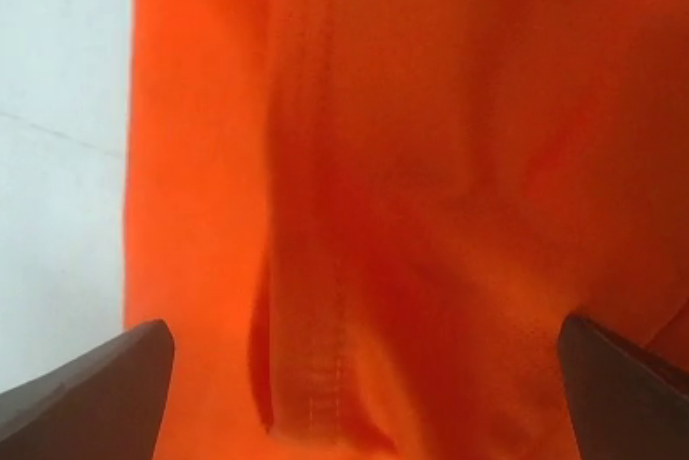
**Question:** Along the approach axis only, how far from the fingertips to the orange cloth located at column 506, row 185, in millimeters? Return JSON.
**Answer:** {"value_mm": 18}

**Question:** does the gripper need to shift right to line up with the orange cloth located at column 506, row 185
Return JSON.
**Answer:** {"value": true}

